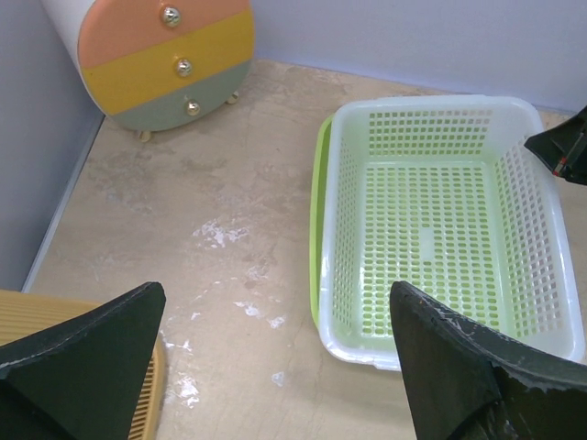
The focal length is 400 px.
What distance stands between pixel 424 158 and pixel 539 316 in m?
0.28

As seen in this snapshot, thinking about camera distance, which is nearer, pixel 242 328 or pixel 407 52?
pixel 242 328

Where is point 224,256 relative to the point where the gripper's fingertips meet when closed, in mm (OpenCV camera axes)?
(-90, 25, 402)

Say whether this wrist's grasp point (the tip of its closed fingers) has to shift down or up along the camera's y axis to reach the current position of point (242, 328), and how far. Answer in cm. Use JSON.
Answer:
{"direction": "down", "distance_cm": 11.5}

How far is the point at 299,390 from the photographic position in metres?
0.49

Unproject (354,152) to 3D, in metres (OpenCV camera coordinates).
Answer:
(0.092, -0.102, 0.597)

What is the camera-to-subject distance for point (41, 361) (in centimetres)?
7.6

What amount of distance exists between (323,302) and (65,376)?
0.37 metres

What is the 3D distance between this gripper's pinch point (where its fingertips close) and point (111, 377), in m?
0.06

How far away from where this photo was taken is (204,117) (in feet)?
2.11

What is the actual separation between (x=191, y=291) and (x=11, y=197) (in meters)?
0.26

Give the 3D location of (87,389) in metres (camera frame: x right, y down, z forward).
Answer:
(-0.048, 0.040, 0.092)

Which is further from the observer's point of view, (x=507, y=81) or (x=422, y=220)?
(x=507, y=81)

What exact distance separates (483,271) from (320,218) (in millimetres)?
262

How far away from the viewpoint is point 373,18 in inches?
24.75

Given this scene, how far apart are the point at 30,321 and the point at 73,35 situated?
0.31m

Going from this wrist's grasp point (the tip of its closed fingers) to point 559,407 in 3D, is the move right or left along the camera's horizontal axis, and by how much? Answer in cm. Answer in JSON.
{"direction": "right", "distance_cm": 4.3}

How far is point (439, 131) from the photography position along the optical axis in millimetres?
572

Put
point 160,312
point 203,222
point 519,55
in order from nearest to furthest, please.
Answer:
point 160,312, point 203,222, point 519,55

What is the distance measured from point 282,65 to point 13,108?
1.365 feet

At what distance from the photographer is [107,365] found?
0.335 ft

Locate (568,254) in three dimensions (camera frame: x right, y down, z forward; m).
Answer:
(0.313, 0.039, 0.442)

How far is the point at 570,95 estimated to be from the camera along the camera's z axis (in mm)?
704

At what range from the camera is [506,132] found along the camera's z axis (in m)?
0.54

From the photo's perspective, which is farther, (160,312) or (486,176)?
(486,176)

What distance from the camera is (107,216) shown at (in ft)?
1.83

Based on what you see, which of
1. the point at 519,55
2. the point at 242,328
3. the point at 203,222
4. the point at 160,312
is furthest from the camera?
the point at 519,55
